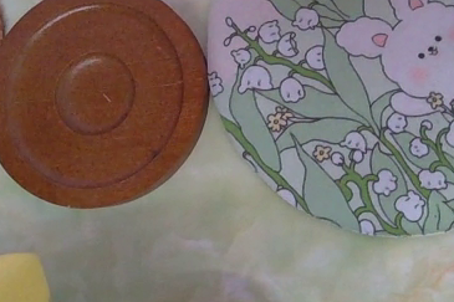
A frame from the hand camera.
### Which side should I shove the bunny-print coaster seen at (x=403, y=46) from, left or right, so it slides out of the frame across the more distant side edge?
right

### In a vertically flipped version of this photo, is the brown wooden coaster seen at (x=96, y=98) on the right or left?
left

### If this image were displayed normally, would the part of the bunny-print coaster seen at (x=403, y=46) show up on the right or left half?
right

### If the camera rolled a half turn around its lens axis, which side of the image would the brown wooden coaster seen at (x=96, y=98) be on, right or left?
right

